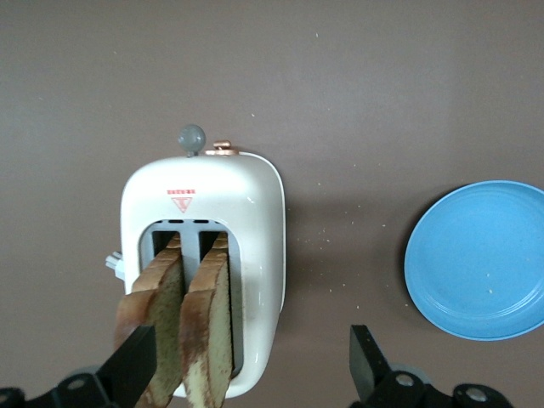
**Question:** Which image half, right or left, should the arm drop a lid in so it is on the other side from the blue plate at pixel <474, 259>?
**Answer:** left

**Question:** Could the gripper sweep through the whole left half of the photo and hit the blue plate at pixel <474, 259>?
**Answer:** no

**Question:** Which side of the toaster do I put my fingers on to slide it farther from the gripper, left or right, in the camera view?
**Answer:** right

